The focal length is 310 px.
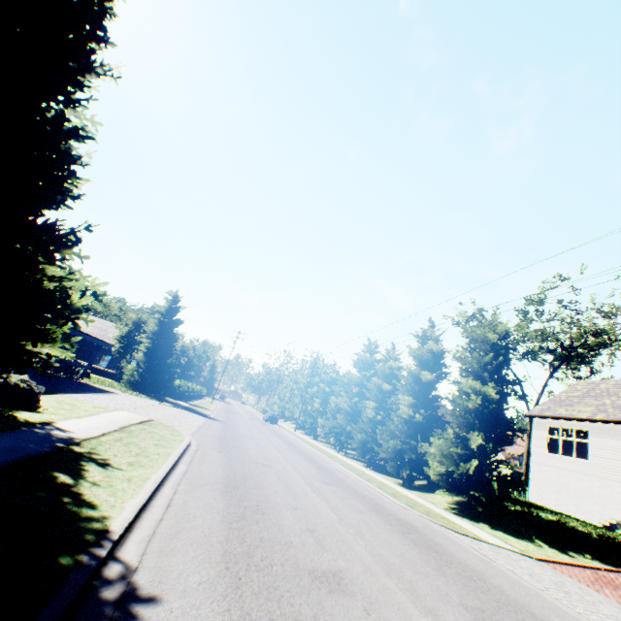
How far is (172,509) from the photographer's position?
5391 millimetres

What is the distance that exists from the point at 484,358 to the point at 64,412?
18753 millimetres

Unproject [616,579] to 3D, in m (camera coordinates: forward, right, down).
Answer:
(10.43, 10.28, 9.04)

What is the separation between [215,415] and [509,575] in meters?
25.1

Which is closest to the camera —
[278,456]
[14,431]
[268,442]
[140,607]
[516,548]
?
[140,607]

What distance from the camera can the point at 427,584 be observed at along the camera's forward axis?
5.61 m

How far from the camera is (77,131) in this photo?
26.3 feet

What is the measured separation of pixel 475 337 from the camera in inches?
703

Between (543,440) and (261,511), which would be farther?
(543,440)

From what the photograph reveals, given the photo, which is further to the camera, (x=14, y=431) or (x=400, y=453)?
(x=400, y=453)

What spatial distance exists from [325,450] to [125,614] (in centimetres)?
2615

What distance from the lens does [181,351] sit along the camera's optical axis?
35156 millimetres

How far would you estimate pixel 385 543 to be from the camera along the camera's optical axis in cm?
714

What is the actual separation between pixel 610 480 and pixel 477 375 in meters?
10.7

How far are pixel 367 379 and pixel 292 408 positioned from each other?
25.0 meters

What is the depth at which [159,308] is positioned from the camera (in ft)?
99.9

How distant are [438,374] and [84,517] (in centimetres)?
2137

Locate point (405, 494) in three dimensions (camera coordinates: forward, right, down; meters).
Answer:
(15.65, 4.77, 9.27)

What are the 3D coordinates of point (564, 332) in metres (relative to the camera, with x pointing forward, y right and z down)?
(34.38, 28.09, 2.42)

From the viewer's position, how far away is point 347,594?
14.5 ft

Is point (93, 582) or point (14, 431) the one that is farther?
point (14, 431)

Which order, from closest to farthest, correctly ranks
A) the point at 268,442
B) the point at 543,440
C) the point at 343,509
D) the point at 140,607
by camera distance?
the point at 140,607 → the point at 343,509 → the point at 268,442 → the point at 543,440

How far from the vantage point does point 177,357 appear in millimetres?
34938
